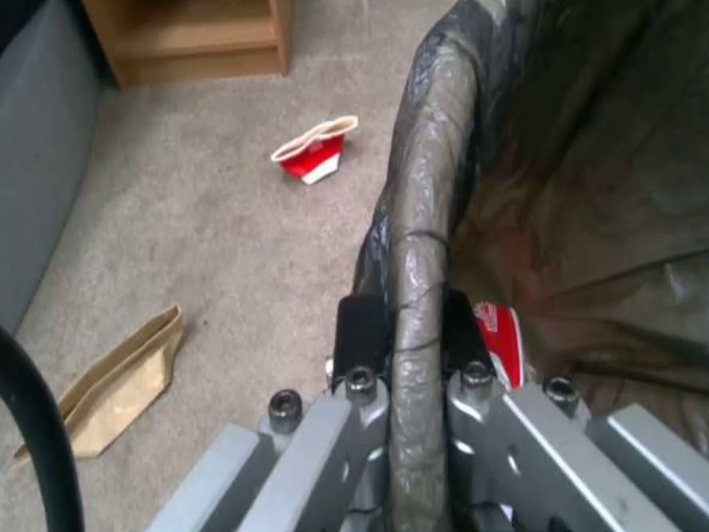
* **farther one between the spot at pixel x=133, y=466 and the spot at pixel x=145, y=220:** the spot at pixel x=145, y=220
* **viewer distance to the spot at pixel x=298, y=167:** 72.9 cm
* **the spot at pixel x=291, y=157 range from camera:** 72.7 cm
